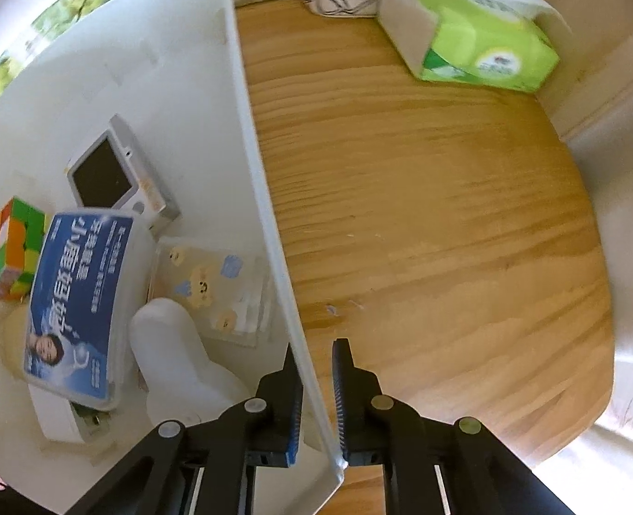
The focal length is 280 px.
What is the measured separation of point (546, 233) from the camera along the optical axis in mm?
174

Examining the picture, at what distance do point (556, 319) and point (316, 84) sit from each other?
0.857 ft

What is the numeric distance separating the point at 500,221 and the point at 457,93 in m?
0.116

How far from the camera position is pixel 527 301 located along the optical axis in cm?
16.5

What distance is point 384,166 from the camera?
0.579ft

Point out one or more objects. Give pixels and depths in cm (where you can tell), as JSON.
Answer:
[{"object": "white rectangular plastic bin", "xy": [264, 208]}, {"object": "multicoloured puzzle cube", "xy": [10, 249]}, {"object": "dark screen", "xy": [116, 175]}, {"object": "light wooden tabletop", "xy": [430, 226], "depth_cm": 17.2}, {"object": "blue-labelled flat white box", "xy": [79, 305]}]

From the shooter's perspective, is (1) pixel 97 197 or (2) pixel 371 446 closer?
(2) pixel 371 446

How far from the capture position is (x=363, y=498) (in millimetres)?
141

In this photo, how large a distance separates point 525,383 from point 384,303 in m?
0.135

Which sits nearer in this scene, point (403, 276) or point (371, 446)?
point (371, 446)

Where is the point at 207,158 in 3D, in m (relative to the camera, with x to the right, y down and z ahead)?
(-0.072, -0.066, 0.171)

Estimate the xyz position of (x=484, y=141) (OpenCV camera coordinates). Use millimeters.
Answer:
(133, -94, 184)

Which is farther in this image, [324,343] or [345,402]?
[324,343]

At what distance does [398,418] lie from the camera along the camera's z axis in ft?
0.217

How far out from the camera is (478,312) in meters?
0.164

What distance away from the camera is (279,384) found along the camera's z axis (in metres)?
0.084

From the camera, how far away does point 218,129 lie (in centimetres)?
17.6

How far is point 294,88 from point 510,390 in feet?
0.895
